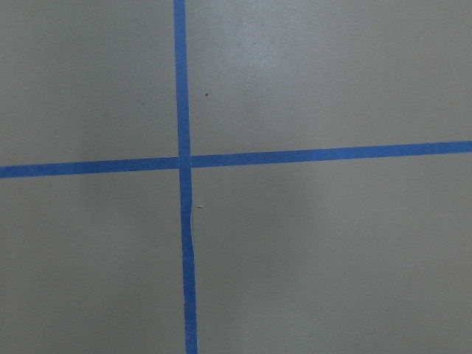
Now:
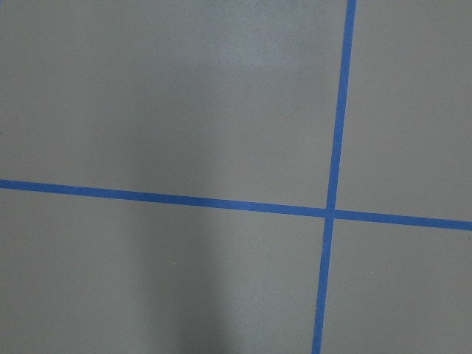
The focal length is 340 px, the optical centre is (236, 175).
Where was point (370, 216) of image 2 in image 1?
out of view
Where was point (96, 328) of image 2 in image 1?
[374, 339]
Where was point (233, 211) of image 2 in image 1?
out of view
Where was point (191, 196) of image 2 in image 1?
[464, 141]
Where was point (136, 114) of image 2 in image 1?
[376, 49]
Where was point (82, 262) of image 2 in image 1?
[340, 251]
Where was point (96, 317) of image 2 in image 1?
[371, 324]
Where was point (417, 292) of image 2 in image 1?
out of view
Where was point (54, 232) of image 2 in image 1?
[296, 215]
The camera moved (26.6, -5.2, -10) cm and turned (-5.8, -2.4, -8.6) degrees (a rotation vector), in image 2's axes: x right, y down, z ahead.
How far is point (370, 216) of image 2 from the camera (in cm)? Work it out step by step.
In image 1: out of view, so can't triangulate
Depth by eye ≈ 38.3 cm
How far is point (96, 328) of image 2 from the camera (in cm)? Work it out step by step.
In image 1: (374, 339)
Lens distortion: small
With the camera's turn undone = (374, 339) rotated by (5.8, 2.4, 8.6) degrees = (361, 320)
Parallax in x = 361 - 96 = 265 px
Pixels from centre = 361 - 236 = 125 px
Depth = (focal length * move right - pixels from centre * move ahead) / parallax = (340 * 26.6 - 125 * (-10)) / 265 = (9044 - (-1250)) / 265 = 10294 / 265 = 38.8 cm
